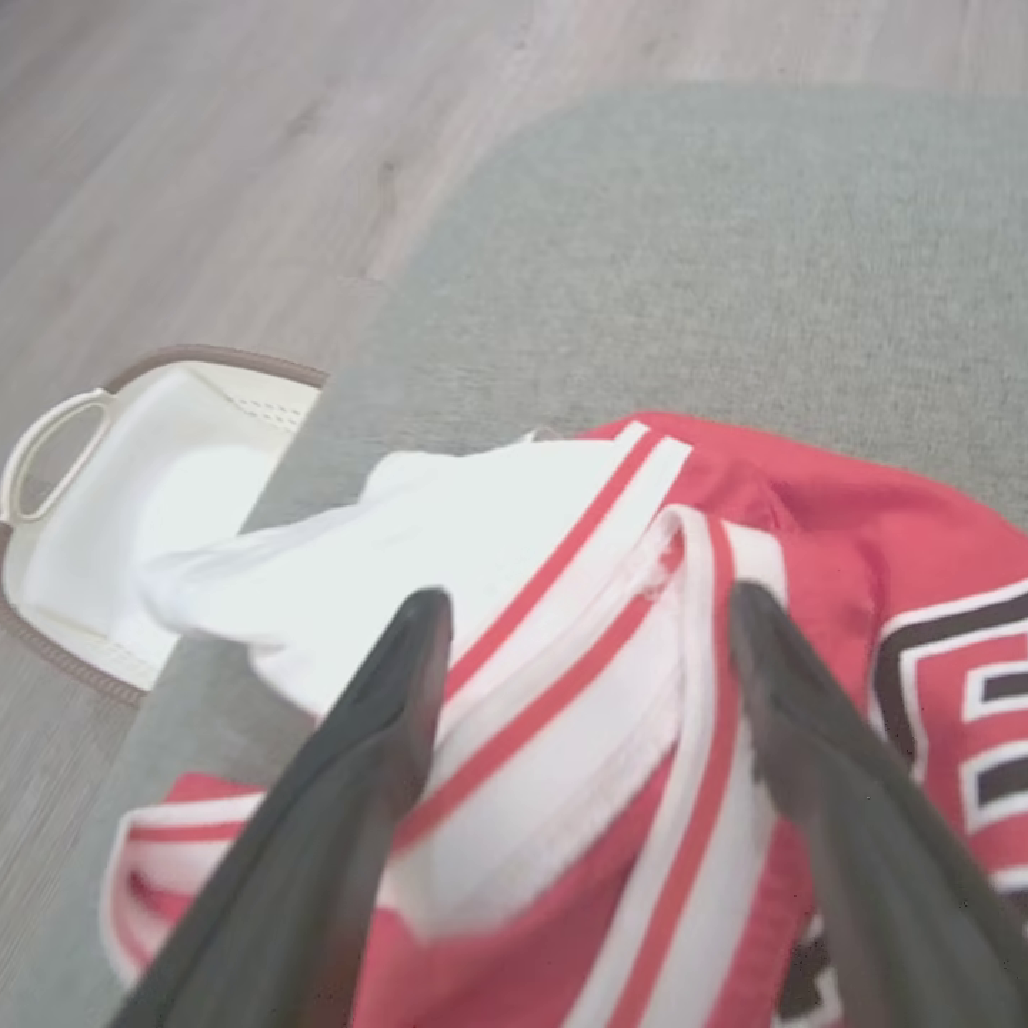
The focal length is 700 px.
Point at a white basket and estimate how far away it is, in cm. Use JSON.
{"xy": [102, 500], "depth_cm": 52.5}
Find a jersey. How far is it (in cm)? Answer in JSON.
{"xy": [845, 570], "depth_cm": 11.3}
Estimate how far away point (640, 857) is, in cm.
9.3
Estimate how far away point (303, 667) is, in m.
0.132
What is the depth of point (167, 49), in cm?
100.7
